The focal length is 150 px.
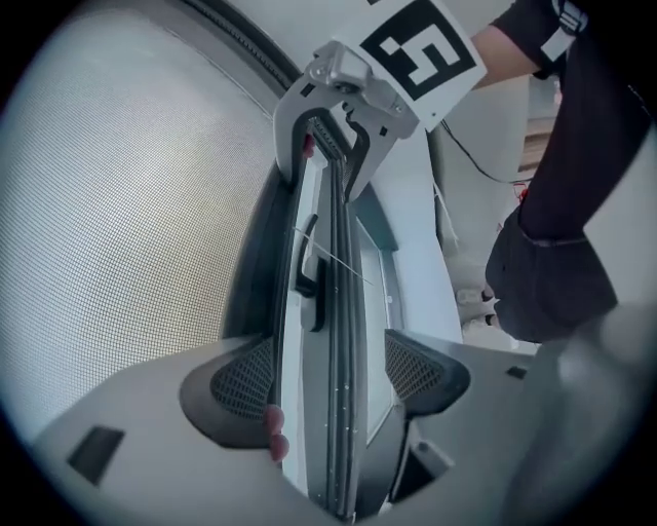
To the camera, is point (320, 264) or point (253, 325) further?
point (320, 264)

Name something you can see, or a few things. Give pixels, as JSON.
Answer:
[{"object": "window handle", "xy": [307, 269]}]

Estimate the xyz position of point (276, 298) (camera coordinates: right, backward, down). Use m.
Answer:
(-0.033, -0.096, 0.024)

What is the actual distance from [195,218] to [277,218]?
0.341 ft

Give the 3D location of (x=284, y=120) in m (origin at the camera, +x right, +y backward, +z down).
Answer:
(-0.037, -0.101, -0.118)

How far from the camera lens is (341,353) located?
18.9 cm

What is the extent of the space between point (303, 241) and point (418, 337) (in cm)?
18.3

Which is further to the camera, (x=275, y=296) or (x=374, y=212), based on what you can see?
(x=374, y=212)

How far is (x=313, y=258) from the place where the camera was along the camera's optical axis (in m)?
0.25

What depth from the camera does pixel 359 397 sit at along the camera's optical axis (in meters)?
0.17

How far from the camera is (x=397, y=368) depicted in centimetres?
6.9

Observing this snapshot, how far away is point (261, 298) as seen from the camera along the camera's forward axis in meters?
0.09

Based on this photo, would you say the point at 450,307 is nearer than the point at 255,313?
No

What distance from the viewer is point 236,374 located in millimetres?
46

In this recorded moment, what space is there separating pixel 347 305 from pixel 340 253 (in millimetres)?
89

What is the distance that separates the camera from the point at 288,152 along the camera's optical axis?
12.4 cm

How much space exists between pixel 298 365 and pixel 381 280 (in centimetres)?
76.6

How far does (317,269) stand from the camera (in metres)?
0.24
